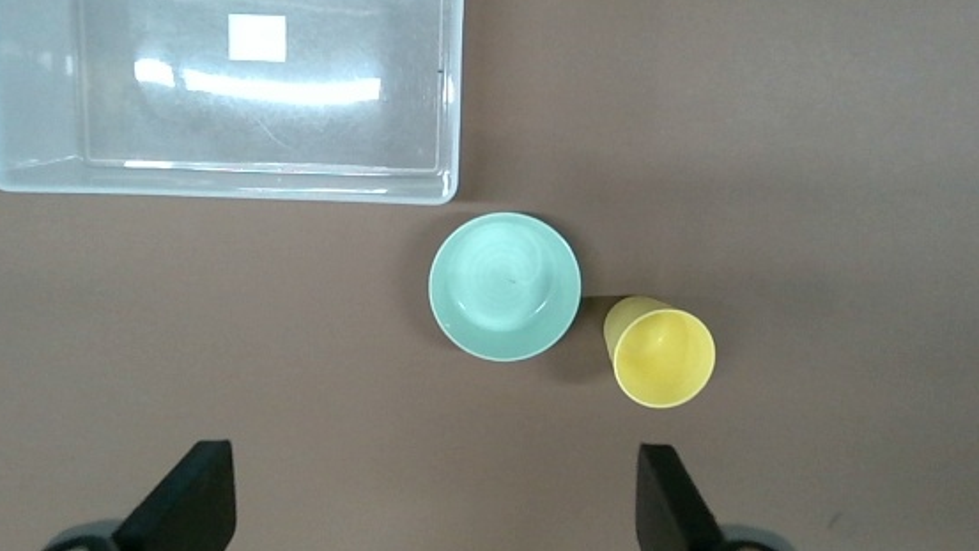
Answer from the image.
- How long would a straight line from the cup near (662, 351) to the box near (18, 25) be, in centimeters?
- about 53.3 cm
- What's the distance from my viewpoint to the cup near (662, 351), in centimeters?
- about 54.7 cm
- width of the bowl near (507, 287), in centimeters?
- about 12.2 cm
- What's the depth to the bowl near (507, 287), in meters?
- about 0.579 m
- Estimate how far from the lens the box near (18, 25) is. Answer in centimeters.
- about 47.7 cm
